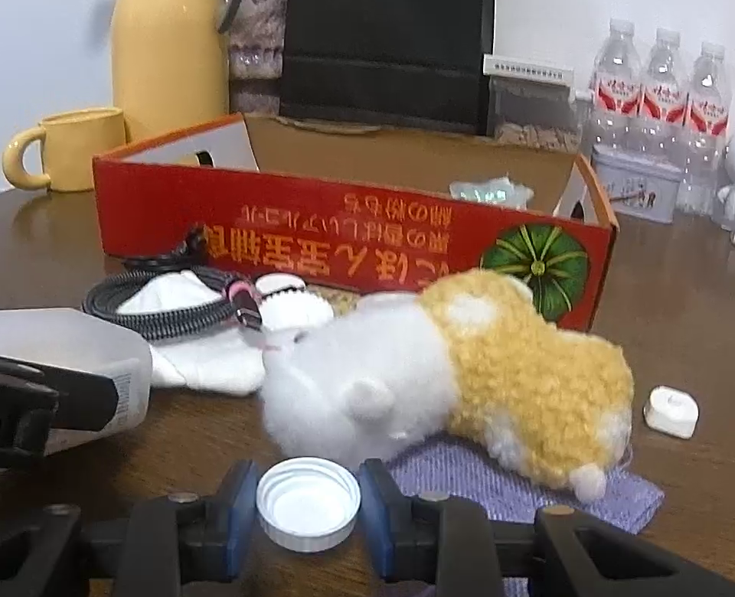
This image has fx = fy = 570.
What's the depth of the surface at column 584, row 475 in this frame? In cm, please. 17.0
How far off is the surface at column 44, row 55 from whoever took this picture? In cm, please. 93.4
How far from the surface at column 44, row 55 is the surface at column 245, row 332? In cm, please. 101.4
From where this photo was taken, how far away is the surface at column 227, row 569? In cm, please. 8.6
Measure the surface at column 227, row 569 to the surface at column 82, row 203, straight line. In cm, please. 50.2
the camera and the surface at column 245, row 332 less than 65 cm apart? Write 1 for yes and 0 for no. 1
